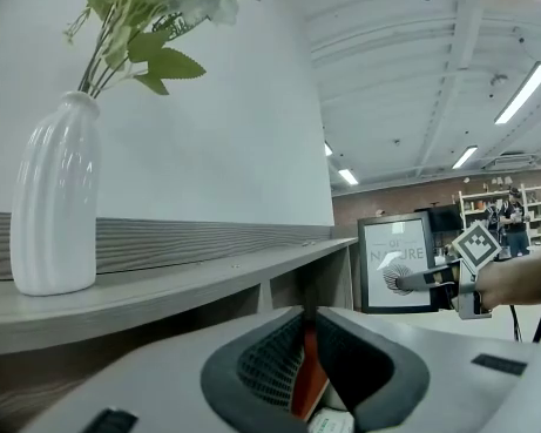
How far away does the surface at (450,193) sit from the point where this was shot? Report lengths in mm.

2835 millimetres

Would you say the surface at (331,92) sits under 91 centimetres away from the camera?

no

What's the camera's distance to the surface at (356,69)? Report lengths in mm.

1441 millimetres

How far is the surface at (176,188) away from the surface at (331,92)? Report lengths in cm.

230.9 centimetres

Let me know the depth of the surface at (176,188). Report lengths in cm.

22.7 centimetres

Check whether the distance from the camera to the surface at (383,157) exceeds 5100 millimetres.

no

